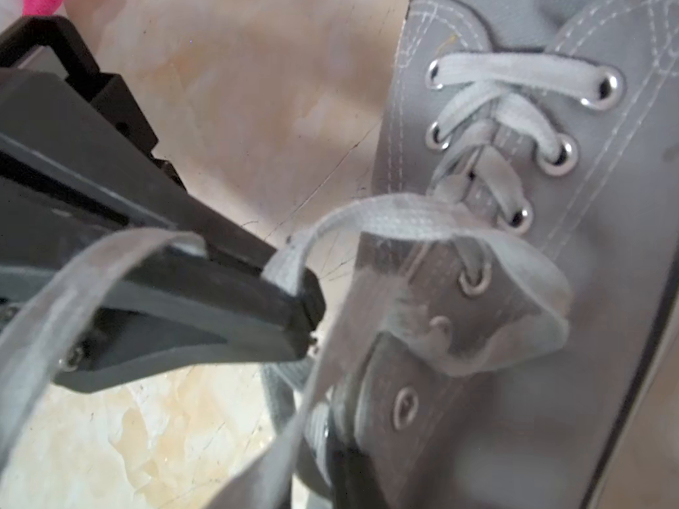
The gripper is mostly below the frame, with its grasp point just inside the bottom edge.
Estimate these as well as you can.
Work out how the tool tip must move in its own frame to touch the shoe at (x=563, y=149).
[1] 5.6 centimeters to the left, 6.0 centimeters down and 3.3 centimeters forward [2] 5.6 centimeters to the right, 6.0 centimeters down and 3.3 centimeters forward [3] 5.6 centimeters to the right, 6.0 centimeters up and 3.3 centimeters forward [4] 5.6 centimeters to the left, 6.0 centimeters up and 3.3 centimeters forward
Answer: 3
